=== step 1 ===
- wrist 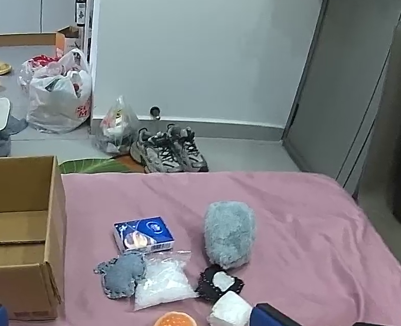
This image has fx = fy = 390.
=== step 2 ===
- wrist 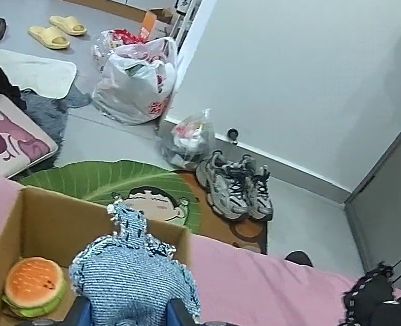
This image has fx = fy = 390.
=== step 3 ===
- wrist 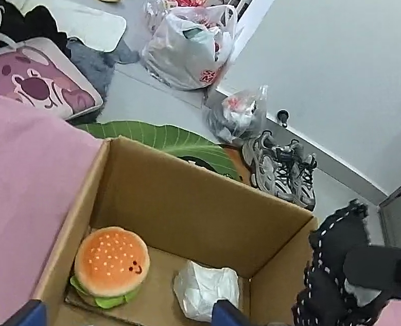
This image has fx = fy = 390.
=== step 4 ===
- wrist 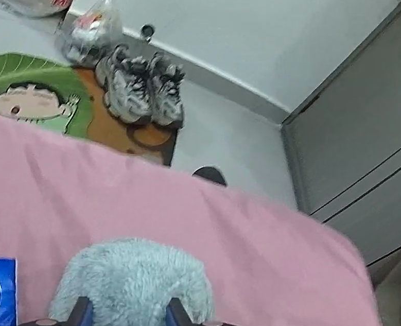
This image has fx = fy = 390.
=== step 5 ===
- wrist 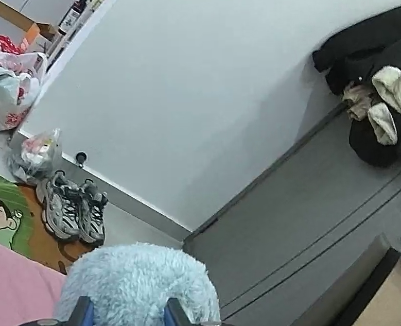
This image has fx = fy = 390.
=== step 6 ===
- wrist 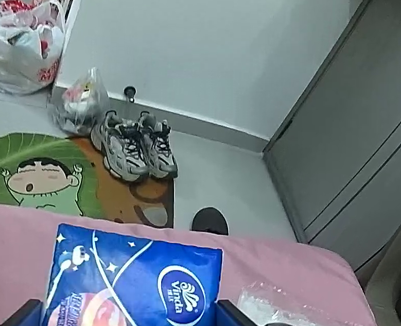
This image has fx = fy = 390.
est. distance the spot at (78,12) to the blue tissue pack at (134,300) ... 1.2 metres
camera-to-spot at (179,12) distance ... 1.2 metres
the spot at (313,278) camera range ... 0.5 metres
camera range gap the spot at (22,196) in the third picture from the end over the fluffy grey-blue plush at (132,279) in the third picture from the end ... 0.1 metres
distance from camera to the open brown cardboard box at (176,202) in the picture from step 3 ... 0.3 metres
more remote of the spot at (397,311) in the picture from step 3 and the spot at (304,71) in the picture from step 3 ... the spot at (304,71) in the picture from step 3
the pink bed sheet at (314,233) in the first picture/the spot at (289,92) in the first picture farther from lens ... the spot at (289,92) in the first picture
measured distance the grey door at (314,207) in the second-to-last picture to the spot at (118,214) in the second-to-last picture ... 0.8 metres
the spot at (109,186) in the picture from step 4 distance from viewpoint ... 0.3 metres
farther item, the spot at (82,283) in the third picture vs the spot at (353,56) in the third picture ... the spot at (353,56) in the third picture
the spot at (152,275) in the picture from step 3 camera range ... 0.3 metres
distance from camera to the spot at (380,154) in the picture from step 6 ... 1.1 metres
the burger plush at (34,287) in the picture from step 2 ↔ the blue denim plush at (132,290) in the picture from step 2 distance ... 0.2 metres
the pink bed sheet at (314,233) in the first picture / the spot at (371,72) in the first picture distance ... 0.9 metres
